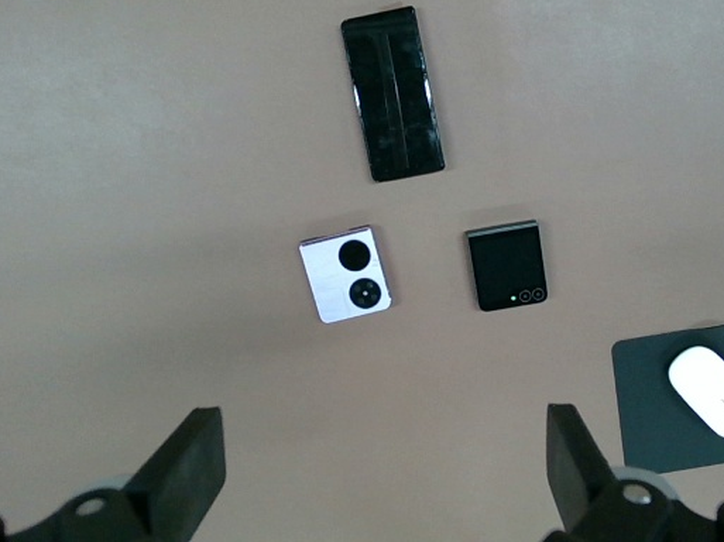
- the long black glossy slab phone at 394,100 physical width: 7cm
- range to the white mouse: 56cm
